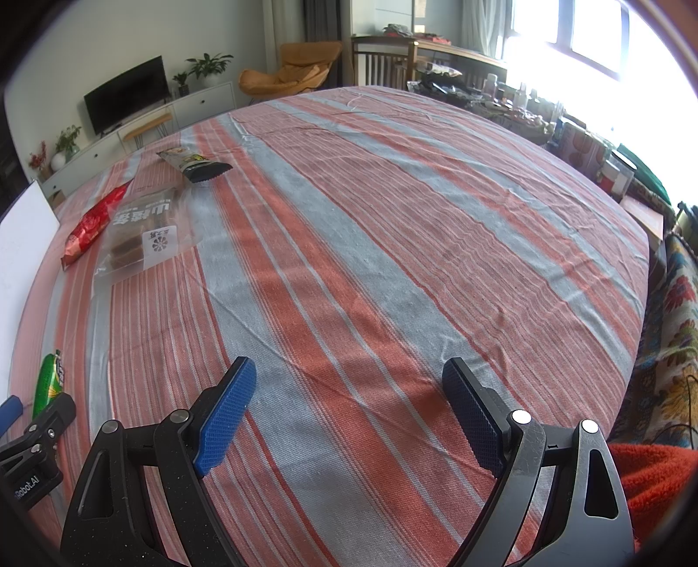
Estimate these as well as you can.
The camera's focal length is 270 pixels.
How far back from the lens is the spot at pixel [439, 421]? Approx. 10.1cm
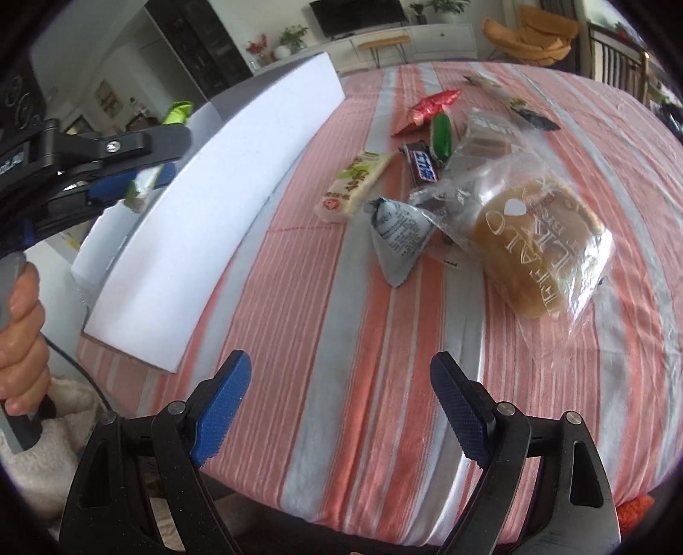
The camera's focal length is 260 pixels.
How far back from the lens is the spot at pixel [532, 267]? Approx. 8.9cm
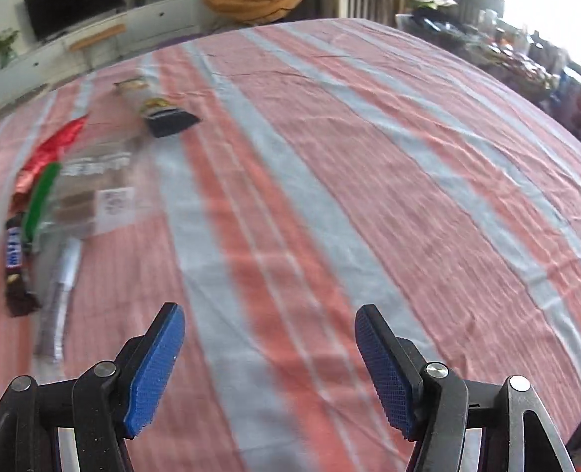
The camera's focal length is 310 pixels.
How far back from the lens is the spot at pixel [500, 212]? Approx. 19.5cm
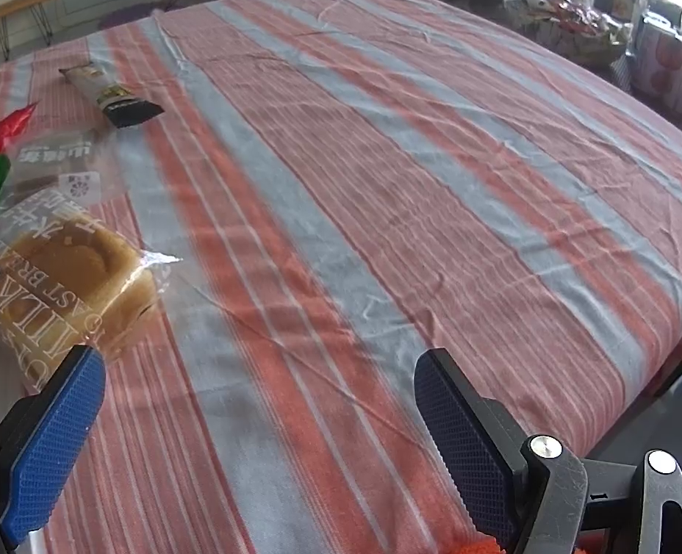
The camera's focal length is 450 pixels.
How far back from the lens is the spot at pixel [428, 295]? Approx. 23.4cm
